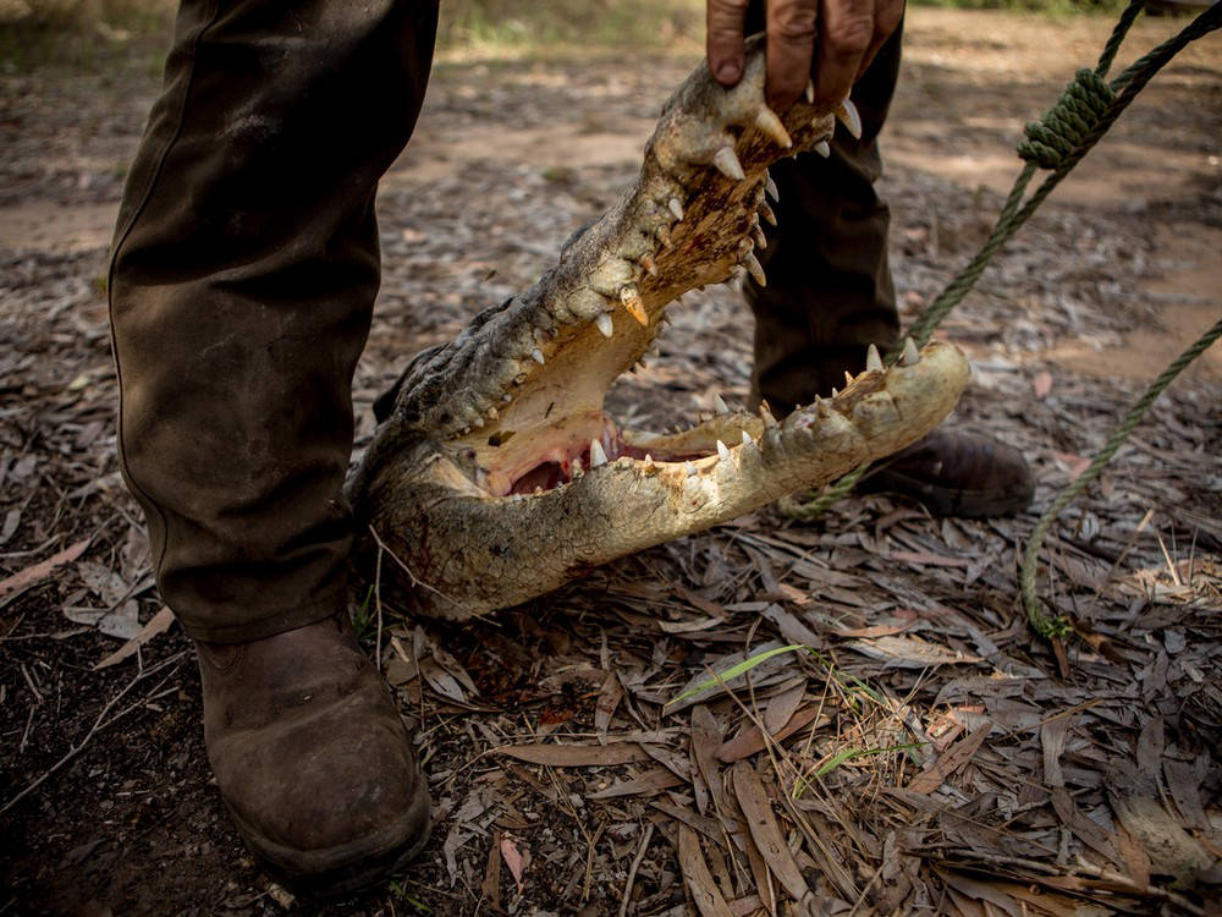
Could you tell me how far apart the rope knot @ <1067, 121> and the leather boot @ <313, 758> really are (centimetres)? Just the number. 63.2
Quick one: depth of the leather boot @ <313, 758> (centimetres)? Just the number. 56.8
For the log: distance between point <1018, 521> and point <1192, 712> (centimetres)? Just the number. 25.4
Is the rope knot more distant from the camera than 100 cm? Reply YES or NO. NO
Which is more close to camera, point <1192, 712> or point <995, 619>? point <1192, 712>
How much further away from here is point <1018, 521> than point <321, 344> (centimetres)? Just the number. 27.4
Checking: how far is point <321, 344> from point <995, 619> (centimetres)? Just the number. 53.0
